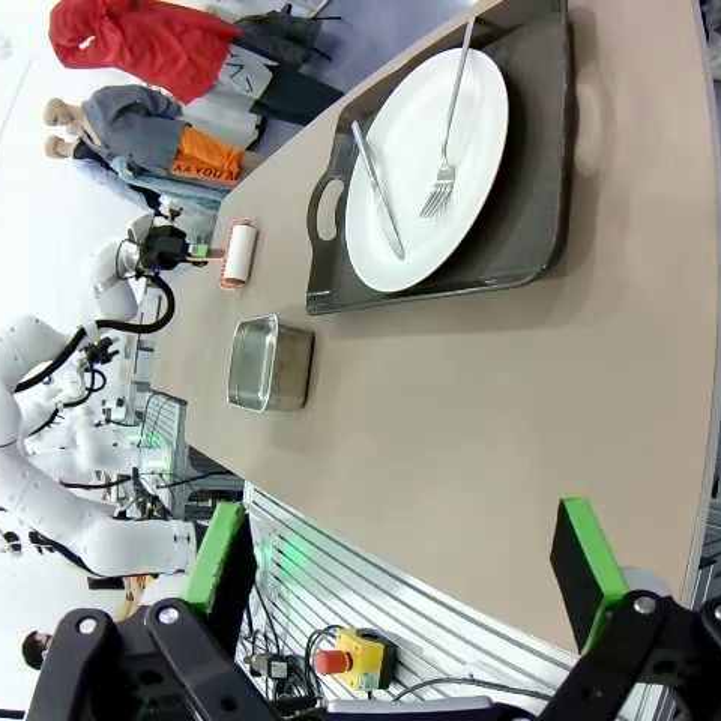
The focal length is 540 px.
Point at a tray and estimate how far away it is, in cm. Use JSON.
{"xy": [514, 241], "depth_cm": 41.7}
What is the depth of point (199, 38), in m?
1.782
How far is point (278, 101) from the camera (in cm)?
213.7
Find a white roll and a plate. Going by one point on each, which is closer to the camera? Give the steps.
White roll: pixel (238, 262), depth ≈ 94.0 cm
Plate: pixel (404, 135), depth ≈ 55.6 cm
Depths: 55.6 < 94.0
Closer: plate
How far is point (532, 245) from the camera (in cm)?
40.1
